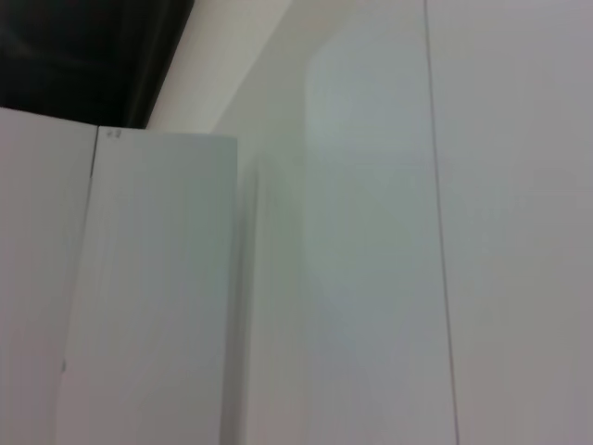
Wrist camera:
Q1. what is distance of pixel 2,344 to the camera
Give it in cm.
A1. Roughly 119.8 centimeters.

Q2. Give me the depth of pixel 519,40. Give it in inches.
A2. Roughly 23.6 inches.

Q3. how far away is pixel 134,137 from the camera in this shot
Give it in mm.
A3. Roughly 1415 millimeters.

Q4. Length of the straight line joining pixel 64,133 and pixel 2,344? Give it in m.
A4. Roughly 0.510 meters.

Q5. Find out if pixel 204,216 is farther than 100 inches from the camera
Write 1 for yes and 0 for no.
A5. 0

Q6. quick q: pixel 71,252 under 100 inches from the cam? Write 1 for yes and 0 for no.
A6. 1

